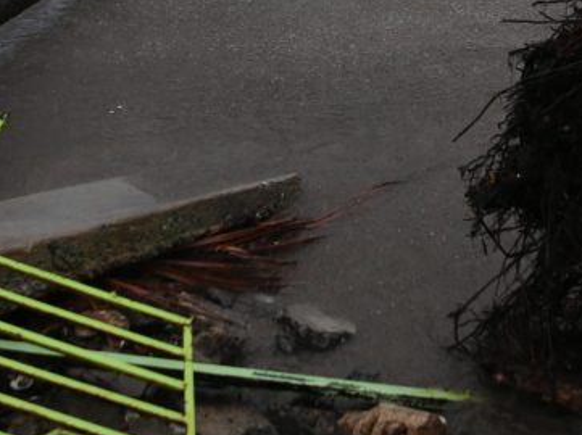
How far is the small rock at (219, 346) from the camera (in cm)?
415.8
